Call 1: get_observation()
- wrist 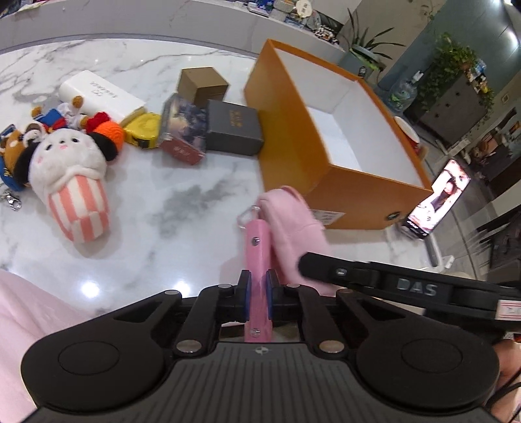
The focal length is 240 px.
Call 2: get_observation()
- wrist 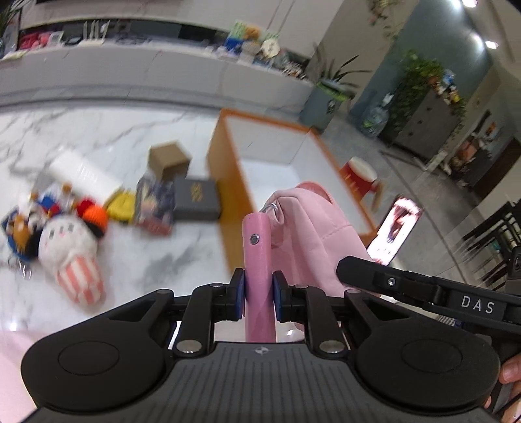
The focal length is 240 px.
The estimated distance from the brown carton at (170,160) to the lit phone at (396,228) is 0.418 metres.
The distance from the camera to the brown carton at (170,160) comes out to 0.381 metres.
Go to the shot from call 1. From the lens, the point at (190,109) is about 0.278 metres away.
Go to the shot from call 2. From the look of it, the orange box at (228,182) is 0.348 metres from the camera.
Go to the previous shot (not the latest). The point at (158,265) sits 0.208 metres from the camera.
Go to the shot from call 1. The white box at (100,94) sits 0.238 metres from the camera.
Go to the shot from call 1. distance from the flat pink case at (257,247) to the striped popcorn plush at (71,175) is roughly 0.160 metres
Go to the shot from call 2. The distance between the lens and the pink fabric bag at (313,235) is 0.172 metres.
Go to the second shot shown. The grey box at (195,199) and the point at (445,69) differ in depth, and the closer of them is the grey box at (195,199).
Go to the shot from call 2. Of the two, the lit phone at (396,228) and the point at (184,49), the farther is the point at (184,49).
